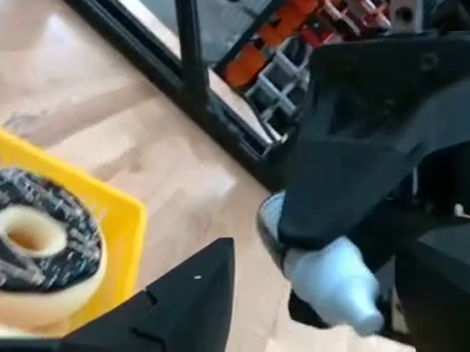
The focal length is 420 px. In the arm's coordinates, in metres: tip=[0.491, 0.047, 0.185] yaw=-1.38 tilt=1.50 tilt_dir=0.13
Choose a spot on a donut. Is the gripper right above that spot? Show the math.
Donut: pixel (1, 248)
Where the gripper would land: (313, 253)
Error right in the image ≈ -0.069 m
Error up in the image ≈ 0.050 m
Image right, in the arm's axes = (cos(yaw), sin(yaw)) = (cos(-1.38), sin(-1.38)) = (0.190, -0.982)
Image up, in the arm's axes = (-sin(yaw), cos(yaw)) = (0.982, 0.190)
Move = error right · image right + error up · image up = -0.069 · (0.190, -0.982) + 0.050 · (0.982, 0.190) = (0.036, 0.077) m
New position = tip + move = (0.491, 0.047) + (0.036, 0.077) = (0.527, 0.124) m
Distance to move = √(0.036² + 0.077²) = 0.085 m
Lined up (within 0.02 m)? 0.085 ≥ 0.02, so no
